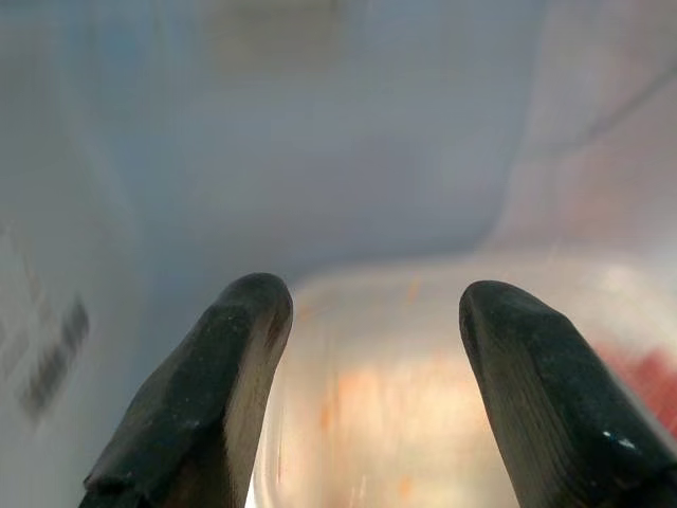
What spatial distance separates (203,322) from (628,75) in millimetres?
292

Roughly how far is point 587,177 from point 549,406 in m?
0.293

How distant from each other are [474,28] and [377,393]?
21.6cm

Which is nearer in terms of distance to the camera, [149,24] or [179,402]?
[179,402]

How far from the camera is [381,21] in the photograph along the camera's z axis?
232 millimetres

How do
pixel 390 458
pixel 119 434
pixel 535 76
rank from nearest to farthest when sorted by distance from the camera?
1. pixel 119 434
2. pixel 390 458
3. pixel 535 76

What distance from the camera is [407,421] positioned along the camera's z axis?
0.222 meters

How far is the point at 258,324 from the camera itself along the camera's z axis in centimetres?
7.5

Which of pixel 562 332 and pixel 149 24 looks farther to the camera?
pixel 149 24

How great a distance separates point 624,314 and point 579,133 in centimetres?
12.6

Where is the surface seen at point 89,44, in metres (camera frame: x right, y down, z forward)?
(-0.129, -0.108, 0.215)

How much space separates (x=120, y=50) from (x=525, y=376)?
0.242 metres

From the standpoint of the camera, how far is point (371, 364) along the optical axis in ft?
0.803

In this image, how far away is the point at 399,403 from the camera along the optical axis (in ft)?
0.751

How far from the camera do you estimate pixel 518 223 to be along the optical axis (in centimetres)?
32.9

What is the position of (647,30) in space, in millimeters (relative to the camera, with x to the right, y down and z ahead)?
(169, -125, 233)

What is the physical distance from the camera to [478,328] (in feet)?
0.289

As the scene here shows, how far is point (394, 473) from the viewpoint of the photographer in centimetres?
20.7

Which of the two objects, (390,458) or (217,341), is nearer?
(217,341)

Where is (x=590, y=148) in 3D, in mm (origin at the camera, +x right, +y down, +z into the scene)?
(173, -75, 294)

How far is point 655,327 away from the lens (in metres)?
0.250

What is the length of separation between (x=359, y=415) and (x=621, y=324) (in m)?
0.168

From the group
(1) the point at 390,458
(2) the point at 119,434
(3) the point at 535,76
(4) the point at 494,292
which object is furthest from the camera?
(3) the point at 535,76
